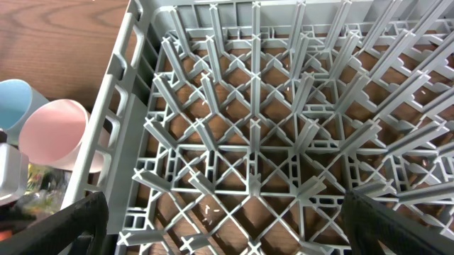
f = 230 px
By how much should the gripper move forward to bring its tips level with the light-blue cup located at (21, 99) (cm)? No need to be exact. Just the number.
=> 21
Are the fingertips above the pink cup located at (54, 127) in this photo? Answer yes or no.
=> no
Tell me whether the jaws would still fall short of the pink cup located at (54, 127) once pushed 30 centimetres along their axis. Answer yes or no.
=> no
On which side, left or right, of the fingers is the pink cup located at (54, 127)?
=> left
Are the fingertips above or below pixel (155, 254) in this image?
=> above
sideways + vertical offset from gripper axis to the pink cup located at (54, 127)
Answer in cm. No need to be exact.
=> left 19; down 3
